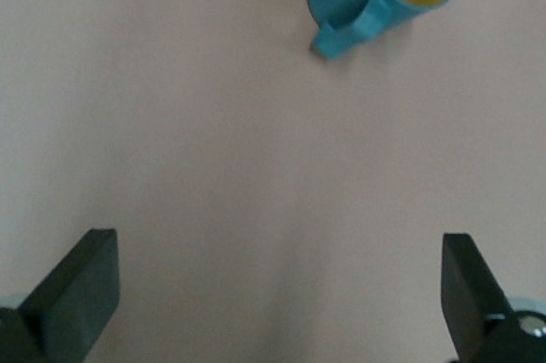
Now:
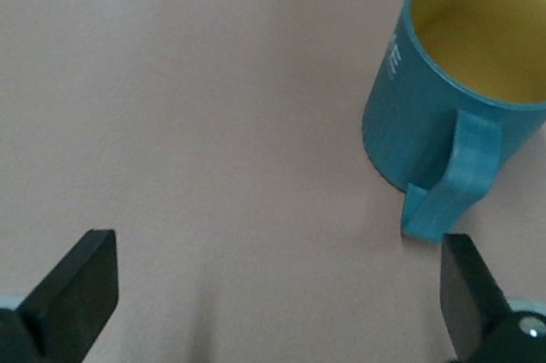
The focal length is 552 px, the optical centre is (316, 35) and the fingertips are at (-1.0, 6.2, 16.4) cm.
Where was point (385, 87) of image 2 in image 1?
out of view
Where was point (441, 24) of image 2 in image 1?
out of view
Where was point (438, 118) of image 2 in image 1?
out of view
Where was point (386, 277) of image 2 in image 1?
[293, 66]
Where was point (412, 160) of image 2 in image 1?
[333, 9]
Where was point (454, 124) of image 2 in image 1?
out of view
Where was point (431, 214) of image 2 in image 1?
[333, 42]
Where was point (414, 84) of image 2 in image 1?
out of view
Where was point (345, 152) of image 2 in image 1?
out of view
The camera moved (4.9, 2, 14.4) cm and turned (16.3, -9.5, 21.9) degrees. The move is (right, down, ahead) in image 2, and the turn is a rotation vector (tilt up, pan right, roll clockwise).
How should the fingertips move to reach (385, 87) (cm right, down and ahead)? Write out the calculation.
Match in image 1: out of view, so can't triangulate
Estimated depth ~ 24.7 cm
Right of the camera = (x - centre x) * depth / focal length = (385 - 316) * 24.7 / 552 = 3.1 cm
Down from the camera = (y - centre y) * depth / focal length = (87 - 35) * 24.7 / 552 = 2.3 cm
From the fingertips = (right, down, depth) - fingertips = (3.1, 2.3, 24.7) - (-1.0, 6.2, 16.4) = (4.1, -3.9, 8.3) cm
Would closing now pinch that exact spot? no
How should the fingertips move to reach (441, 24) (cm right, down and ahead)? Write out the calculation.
Match in image 1: out of view, so can't triangulate
Estimated depth ~ 27.1 cm
Right of the camera = (x - centre x) * depth / focal length = (441 - 316) * 27.1 / 552 = 6.1 cm
Down from the camera = (y - centre y) * depth / focal length = (24 - 35) * 27.1 / 552 = -0.5 cm
From the fingertips = (right, down, depth) - fingertips = (6.1, -0.5, 27.1) - (-1.0, 6.2, 16.4) = (7.1, -6.7, 10.7) cm
Would closing now pinch that exact spot? no
